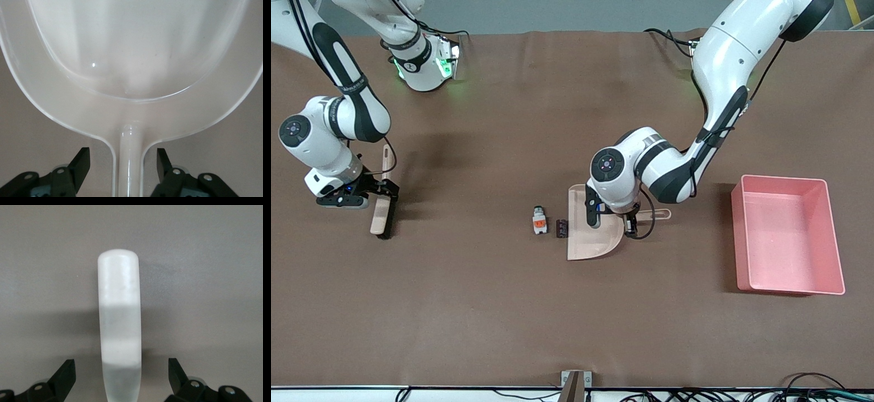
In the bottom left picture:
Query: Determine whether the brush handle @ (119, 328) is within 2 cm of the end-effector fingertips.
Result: no
